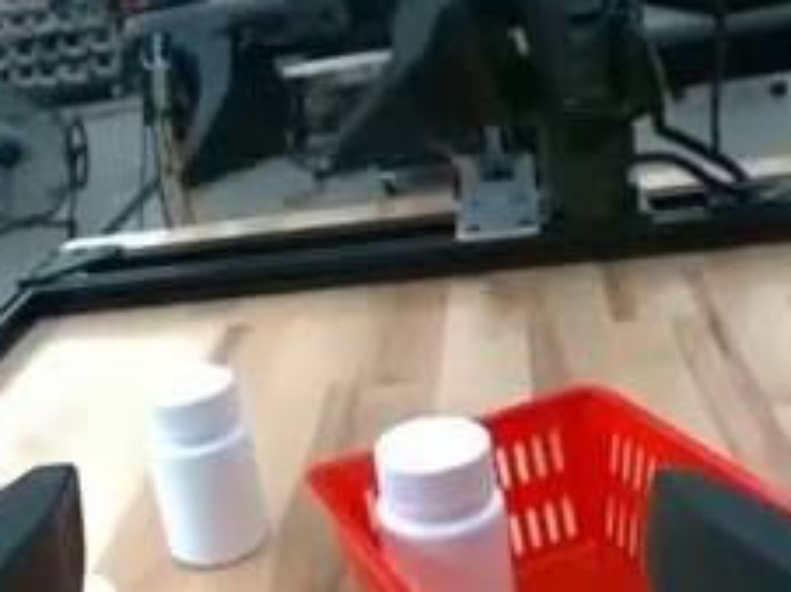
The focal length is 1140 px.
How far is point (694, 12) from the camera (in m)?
1.062
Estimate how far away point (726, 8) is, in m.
1.029
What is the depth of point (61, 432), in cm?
58.4
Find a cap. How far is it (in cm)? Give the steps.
Position in the image: (432, 453)
Edges: (379, 469), (495, 469)
Size in pixels = 495 − 379 = 116 px
Real size ≈ 3.4 cm
Distance from the camera = focal length × real size ÷ size in pixels = 1140 × 3.4 ÷ 116 = 33.4 cm
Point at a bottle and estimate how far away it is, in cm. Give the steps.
Position in the image: (446, 530)
Edges: (383, 553), (510, 527)
Size in pixels = √((510 − 383)² + (553 − 527)²) = 130 px
Real size ≈ 3.9 cm
Distance from the camera = focal length × real size ÷ size in pixels = 1140 × 3.9 ÷ 130 = 34.2 cm
